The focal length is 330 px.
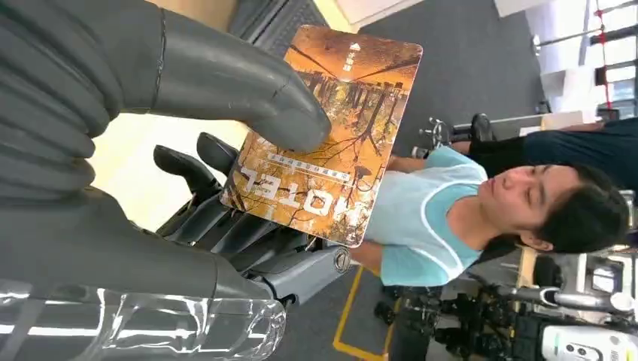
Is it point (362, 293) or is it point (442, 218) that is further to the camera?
point (362, 293)

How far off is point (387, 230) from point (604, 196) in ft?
1.51

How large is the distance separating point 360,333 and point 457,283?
2.554 ft

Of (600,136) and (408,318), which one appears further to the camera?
(408,318)

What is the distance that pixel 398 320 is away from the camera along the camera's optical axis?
241.8 centimetres

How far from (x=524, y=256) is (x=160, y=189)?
2543 millimetres

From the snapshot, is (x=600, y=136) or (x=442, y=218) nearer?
(x=442, y=218)

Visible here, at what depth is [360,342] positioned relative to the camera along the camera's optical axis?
7.046ft

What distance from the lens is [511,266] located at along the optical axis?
231.3 centimetres

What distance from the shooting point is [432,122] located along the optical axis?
104.71 inches

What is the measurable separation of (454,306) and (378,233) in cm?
161.5

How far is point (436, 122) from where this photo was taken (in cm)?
269.7

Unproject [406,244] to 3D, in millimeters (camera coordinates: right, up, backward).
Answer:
(225, -160, -841)

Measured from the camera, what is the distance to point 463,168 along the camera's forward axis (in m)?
0.87

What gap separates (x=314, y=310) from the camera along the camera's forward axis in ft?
6.07

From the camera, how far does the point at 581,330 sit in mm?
1528

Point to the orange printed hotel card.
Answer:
(350,139)

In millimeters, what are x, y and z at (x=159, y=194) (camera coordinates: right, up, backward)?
(-270, -19, -548)
